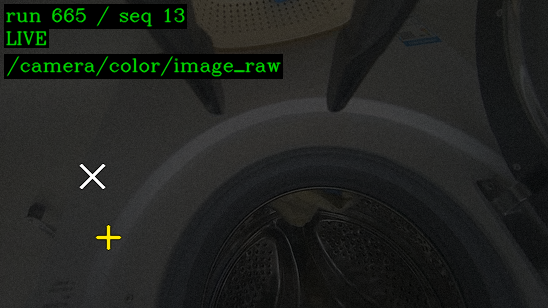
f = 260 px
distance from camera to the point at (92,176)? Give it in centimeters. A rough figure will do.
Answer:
30
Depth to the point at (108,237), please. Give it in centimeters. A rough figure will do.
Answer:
25
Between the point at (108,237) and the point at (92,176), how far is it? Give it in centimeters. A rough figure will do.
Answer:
9
